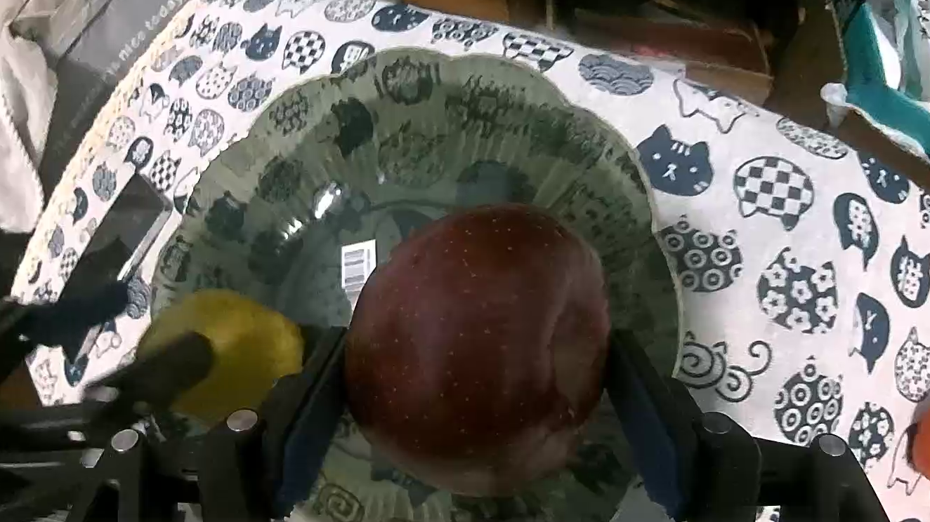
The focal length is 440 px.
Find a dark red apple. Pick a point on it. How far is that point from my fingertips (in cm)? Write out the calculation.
Where the fingertips would meet: at (483, 345), depth ≈ 12.9 cm
Dark red apple: at (476, 340), depth ≈ 8.5 cm
Forward = object depth - fingertip depth = 8.5 - 12.9 = -4.4 cm
Right of the fingertips ≈ -0.2 cm
Down from the fingertips ≈ -1.3 cm
Total distance = √(forward² + right² + down²) = √((-4.4)² + (-0.2)² + (-1.3)²) = 4.6 cm
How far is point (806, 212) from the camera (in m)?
0.155
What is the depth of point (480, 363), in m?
0.084
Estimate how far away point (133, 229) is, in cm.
25.4
